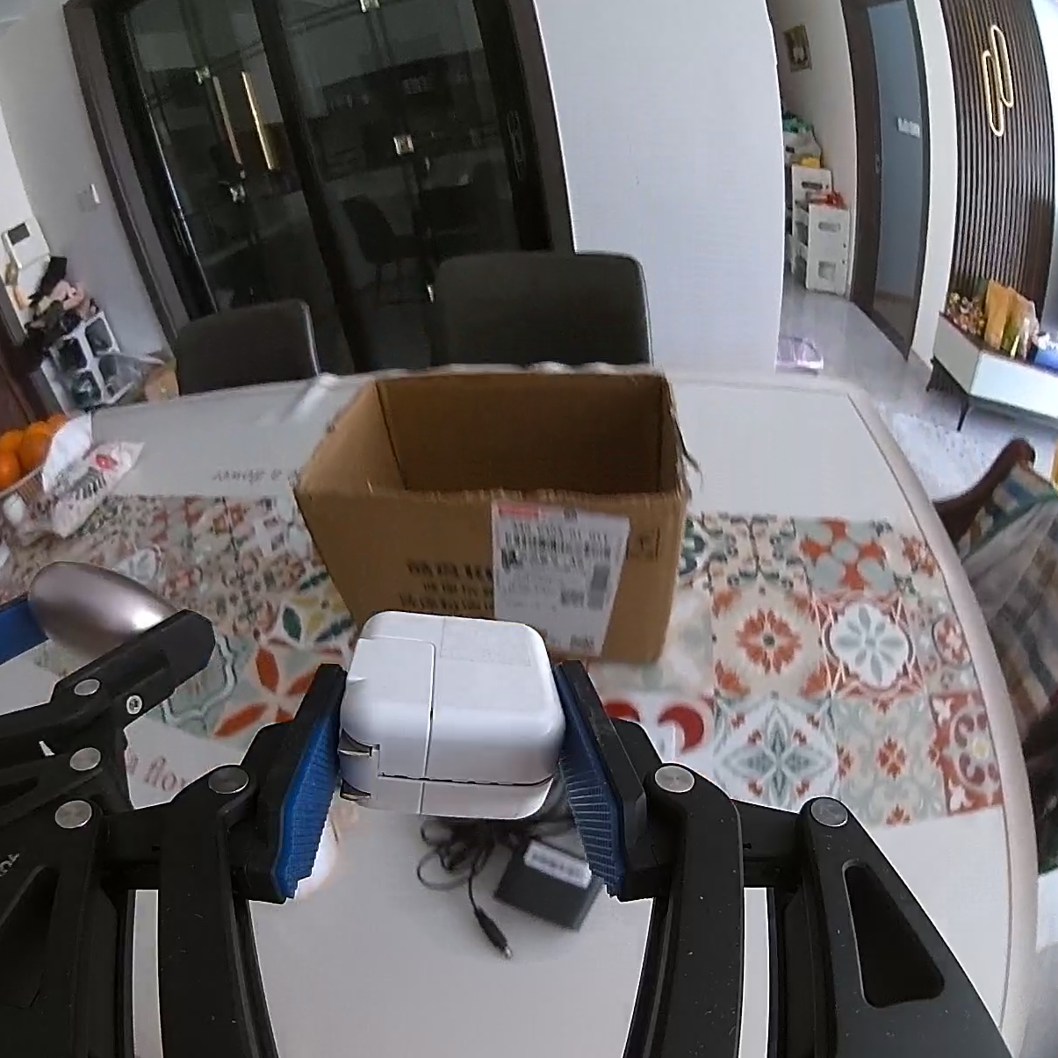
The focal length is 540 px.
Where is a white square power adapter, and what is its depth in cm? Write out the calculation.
Pixel: (454, 712)
Opposite edges: (339, 708), (564, 728)
Size in the image = √((564 − 339)² + (728 − 708)²) = 226 px
Actual size ≈ 4.3 cm
Depth = focal length × actual size / size in the image = 540 × 4.3 / 226 = 10.3 cm
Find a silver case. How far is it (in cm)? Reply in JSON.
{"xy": [94, 611], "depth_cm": 13.8}
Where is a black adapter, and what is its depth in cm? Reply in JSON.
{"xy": [550, 883], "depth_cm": 24.3}
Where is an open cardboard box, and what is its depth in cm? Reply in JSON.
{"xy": [493, 532], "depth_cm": 30.3}
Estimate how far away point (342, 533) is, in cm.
34.1
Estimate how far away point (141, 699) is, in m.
0.12
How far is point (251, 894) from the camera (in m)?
0.06
